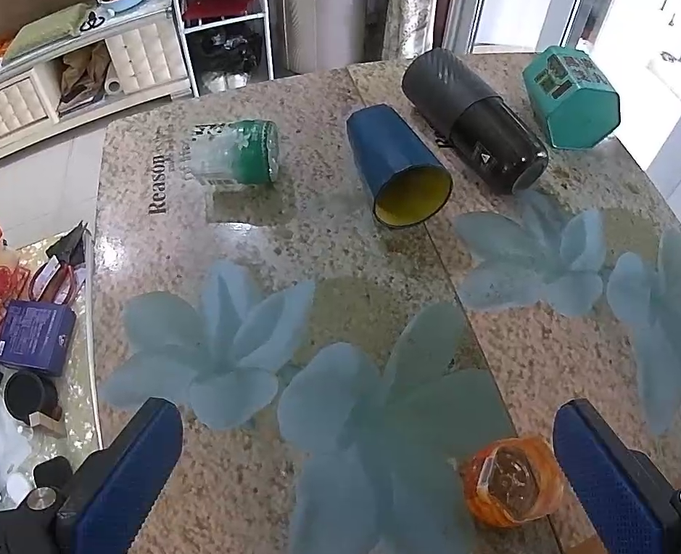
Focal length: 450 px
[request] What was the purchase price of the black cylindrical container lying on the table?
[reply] The photo cannot tell this.
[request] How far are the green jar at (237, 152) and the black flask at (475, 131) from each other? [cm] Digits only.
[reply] 23.4
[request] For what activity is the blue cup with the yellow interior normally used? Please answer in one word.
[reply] Drinking
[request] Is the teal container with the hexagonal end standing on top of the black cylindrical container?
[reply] No, it is beside it.
